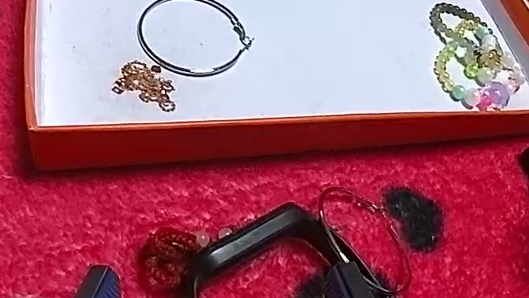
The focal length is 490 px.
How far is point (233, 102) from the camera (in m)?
0.205
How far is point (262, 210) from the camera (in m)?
0.184
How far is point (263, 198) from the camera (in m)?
0.187
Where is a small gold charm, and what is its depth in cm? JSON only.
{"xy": [140, 77], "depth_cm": 19.9}
